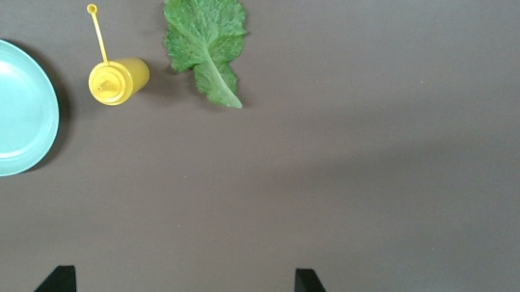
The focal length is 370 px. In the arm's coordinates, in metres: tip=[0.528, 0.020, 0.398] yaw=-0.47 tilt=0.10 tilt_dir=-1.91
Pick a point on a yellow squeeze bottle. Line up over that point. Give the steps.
Yellow squeeze bottle: at (117, 81)
Going straight down, the gripper lands at: (200, 124)
Gap right in the image ≈ -0.083 m
Gap up in the image ≈ 0.073 m
Image right, in the arm's axes = (cos(yaw), sin(yaw)) = (cos(-0.47), sin(-0.47)) = (0.892, -0.453)
Image up, in the arm's axes = (-sin(yaw), cos(yaw)) = (0.453, 0.892)
Move = gap right × image right + gap up × image up = -0.083 × (0.892, -0.453) + 0.073 × (0.453, 0.892) = (-0.041, 0.103) m
Target = tip + move = (0.528, 0.020) + (-0.041, 0.103) = (0.487, 0.123) m
Distance to move = √((-0.041)² + 0.103²) = 0.111 m
Lined up to begin with (within 0.02 m)? 0.111 ≥ 0.02, so no
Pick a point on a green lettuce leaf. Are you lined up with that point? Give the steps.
Green lettuce leaf: at (206, 41)
Going straight down, the gripper lands at: (200, 124)
Gap right in the image ≈ 0.011 m
Gap up in the image ≈ 0.119 m
Image right, in the arm's axes = (cos(yaw), sin(yaw)) = (cos(-0.47), sin(-0.47)) = (0.892, -0.453)
Image up, in the arm's axes = (-sin(yaw), cos(yaw)) = (0.453, 0.892)
Move = gap right × image right + gap up × image up = 0.011 × (0.892, -0.453) + 0.119 × (0.453, 0.892) = (0.064, 0.101) m
Target = tip + move = (0.528, 0.020) + (0.064, 0.101) = (0.592, 0.121) m
Distance to move = √(0.064² + 0.101²) = 0.120 m
Lined up (within 0.02 m)? 0.120 ≥ 0.02, so no
